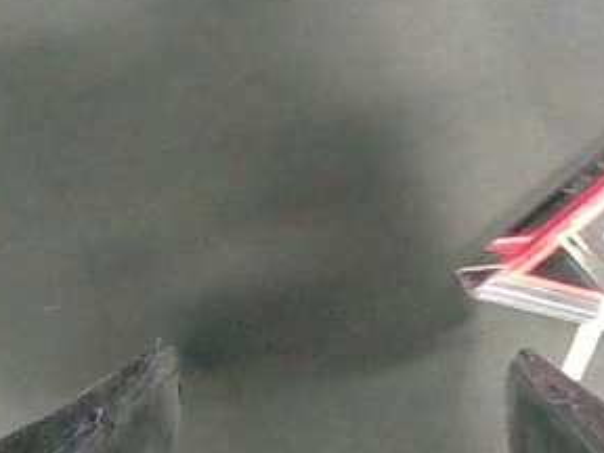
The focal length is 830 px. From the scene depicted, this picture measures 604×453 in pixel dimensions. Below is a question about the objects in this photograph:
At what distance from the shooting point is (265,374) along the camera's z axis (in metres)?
0.163

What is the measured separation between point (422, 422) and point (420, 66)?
77 millimetres

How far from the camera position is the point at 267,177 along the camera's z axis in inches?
5.73

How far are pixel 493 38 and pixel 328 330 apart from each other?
0.205ft

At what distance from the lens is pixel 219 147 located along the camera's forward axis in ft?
0.466

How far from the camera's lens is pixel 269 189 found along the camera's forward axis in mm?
147

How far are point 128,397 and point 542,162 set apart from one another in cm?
8.4

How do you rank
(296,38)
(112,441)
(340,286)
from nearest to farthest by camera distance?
(112,441), (296,38), (340,286)

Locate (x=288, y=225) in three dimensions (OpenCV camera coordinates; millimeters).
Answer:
(-2, 0, 150)

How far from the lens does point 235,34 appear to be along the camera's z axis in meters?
0.134

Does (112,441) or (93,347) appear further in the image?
(93,347)

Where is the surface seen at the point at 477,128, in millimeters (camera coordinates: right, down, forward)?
(31, -17, 146)

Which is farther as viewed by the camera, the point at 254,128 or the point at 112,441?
the point at 254,128

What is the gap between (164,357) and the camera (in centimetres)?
14.2

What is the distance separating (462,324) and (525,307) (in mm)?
14

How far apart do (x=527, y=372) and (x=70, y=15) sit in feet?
0.300

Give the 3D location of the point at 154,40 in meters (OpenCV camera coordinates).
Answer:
(-0.023, -0.029, 0.133)

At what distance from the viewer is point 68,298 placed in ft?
0.494

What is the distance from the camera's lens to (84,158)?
140mm

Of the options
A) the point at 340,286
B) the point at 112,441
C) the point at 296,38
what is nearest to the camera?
the point at 112,441

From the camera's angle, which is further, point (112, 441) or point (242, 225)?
point (242, 225)

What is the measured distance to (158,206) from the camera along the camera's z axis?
5.72 inches

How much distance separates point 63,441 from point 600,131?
4.19 inches
